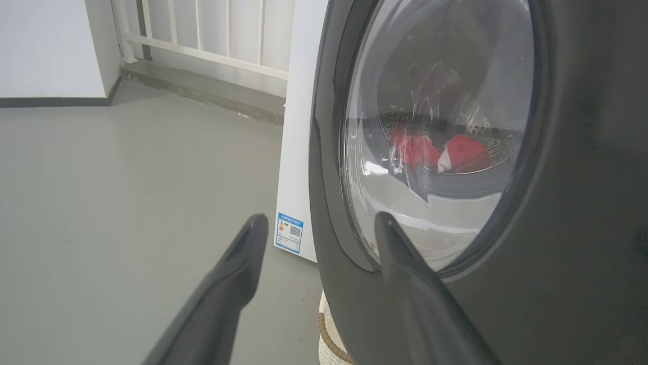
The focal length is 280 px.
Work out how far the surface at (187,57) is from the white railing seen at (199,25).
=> approximately 25.1 centimetres
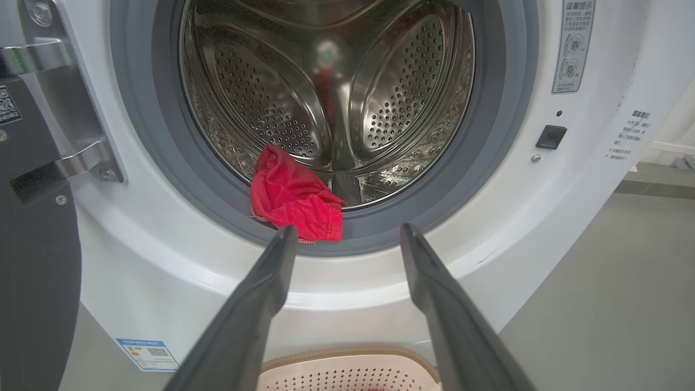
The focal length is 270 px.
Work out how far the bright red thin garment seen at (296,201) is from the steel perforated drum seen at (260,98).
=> approximately 37.0 centimetres
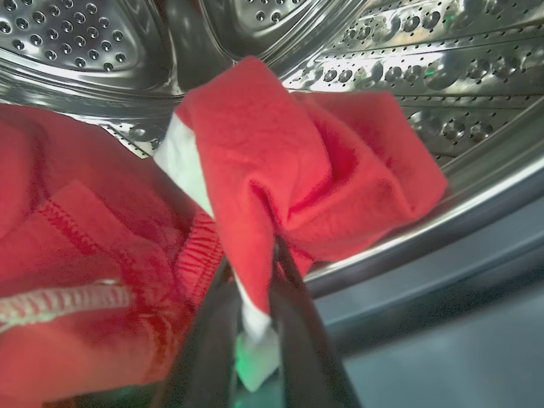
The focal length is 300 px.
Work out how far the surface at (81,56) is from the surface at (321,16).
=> approximately 24.8 centimetres
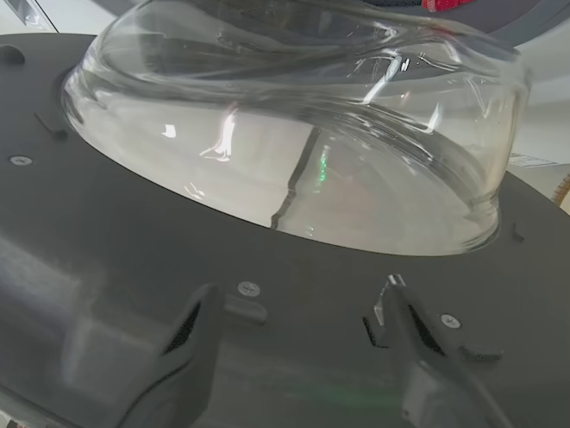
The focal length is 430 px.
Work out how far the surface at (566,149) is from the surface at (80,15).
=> approximately 59.0 centimetres
